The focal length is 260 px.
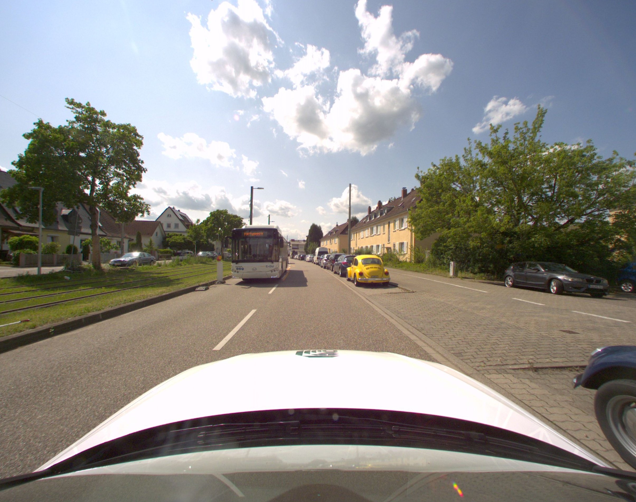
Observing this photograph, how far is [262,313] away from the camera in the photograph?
678cm

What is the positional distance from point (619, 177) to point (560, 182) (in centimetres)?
329

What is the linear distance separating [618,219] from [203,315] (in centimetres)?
2046

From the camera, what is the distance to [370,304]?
7.91 m

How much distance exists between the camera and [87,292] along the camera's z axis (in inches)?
384

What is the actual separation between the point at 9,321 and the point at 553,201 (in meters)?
21.4

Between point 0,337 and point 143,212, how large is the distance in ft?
67.5

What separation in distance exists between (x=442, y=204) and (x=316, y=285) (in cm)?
1111

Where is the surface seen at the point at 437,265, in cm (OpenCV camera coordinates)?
(954, 114, 2064)

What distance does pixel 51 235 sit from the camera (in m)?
28.5

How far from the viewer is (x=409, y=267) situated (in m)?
22.6

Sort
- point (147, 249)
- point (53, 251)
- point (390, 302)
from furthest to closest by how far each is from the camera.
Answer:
1. point (147, 249)
2. point (53, 251)
3. point (390, 302)

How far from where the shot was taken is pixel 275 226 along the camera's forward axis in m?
16.4

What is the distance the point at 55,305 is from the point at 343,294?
358 inches

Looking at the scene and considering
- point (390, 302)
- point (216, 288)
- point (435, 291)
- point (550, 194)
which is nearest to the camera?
point (390, 302)

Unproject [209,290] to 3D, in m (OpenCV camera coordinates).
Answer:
(-4.90, 1.76, 11.44)

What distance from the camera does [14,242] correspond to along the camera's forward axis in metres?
21.6

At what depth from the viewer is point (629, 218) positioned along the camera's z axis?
13869mm

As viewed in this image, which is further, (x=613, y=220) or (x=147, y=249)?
(x=147, y=249)

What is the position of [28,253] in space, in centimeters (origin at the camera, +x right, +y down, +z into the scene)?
(-2392, 22, 2066)

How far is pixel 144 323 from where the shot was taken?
5769mm

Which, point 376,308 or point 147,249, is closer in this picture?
point 376,308

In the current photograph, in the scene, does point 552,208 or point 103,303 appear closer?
point 103,303
